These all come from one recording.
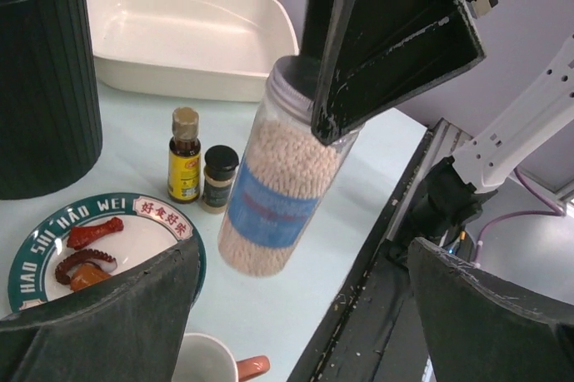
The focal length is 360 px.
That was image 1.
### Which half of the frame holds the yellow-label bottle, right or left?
Left

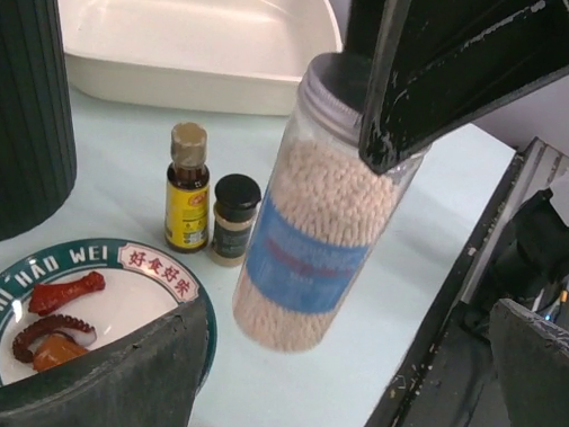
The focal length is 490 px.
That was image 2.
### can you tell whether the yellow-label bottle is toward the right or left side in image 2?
Left

